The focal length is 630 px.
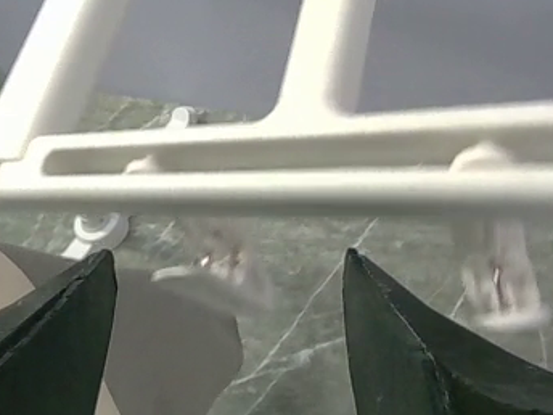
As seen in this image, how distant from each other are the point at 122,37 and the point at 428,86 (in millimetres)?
389

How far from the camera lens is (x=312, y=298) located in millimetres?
615

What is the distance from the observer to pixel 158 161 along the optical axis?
144 mm

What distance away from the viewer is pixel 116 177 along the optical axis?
145mm

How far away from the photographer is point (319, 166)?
127mm

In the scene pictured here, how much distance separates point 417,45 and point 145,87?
39.9 cm

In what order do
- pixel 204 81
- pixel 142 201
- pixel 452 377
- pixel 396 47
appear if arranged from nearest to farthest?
pixel 452 377, pixel 142 201, pixel 396 47, pixel 204 81

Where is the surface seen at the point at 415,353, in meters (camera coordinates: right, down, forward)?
(0.019, 0.020, 0.089)

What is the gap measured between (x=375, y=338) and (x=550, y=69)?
0.522 m

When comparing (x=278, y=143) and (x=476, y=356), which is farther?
(x=278, y=143)

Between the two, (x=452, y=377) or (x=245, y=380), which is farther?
(x=245, y=380)

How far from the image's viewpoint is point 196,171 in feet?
0.454

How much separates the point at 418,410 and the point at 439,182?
43 mm

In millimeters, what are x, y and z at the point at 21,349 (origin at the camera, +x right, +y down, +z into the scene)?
(-36, 20, 88)

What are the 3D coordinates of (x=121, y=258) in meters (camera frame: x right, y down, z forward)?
(-0.176, 0.057, 0.708)

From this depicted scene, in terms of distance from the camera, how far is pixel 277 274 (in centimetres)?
64.1

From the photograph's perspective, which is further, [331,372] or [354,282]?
[331,372]

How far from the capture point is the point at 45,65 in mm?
172

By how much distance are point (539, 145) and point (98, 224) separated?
644 millimetres

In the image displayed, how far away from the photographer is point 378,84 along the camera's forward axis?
0.663 meters

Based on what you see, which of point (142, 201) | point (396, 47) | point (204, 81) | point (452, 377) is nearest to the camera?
point (452, 377)

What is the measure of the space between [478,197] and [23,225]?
75.9cm

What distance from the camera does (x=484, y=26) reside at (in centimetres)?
55.4
